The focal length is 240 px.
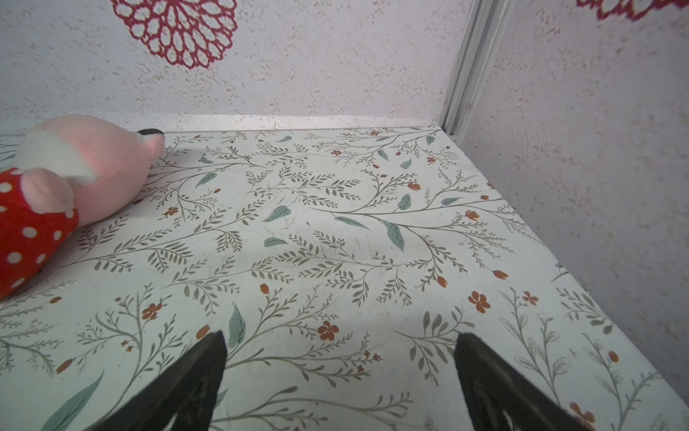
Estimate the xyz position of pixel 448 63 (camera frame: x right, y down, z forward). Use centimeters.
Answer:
(18.9, -24.5, 43.0)

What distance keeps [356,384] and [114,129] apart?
0.998 ft

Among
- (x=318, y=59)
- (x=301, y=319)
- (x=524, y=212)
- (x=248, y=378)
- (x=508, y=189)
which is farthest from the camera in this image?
(x=318, y=59)

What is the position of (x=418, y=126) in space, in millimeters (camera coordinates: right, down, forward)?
(156, -160, 492)

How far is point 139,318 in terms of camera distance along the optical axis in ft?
0.602

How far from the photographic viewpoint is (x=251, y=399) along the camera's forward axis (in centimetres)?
15.1

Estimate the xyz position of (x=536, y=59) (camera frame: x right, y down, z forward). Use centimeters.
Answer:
(25.0, -18.1, 31.0)

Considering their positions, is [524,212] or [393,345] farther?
[524,212]

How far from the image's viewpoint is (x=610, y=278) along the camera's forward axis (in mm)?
241

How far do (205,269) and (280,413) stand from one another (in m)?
0.128

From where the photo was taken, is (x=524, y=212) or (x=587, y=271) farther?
(x=524, y=212)

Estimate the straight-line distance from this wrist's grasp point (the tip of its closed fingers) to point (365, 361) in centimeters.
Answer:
9.0

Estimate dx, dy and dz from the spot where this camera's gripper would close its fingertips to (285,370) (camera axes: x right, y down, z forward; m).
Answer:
(-0.037, 0.051, 0.068)

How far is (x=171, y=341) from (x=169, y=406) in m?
0.137

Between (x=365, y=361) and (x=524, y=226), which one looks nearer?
(x=365, y=361)

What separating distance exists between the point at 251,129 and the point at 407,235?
0.352 m

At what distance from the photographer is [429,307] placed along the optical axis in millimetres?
197

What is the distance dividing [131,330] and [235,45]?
386mm

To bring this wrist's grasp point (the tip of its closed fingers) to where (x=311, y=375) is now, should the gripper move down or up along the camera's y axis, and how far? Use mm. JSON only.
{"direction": "down", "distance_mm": 53}

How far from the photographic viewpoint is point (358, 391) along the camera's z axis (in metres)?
0.155

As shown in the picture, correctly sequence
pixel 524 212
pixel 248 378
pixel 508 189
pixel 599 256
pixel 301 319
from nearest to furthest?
pixel 248 378 → pixel 301 319 → pixel 599 256 → pixel 524 212 → pixel 508 189

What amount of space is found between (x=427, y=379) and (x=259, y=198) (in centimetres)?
23.4

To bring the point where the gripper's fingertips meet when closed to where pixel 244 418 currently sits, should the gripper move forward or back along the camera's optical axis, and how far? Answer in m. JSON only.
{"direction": "forward", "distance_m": 0.050}

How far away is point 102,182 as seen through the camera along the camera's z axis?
0.705 feet

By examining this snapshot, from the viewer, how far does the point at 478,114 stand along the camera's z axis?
0.417 meters

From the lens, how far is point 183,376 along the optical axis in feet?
0.233

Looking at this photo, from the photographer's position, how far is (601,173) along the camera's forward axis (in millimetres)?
246
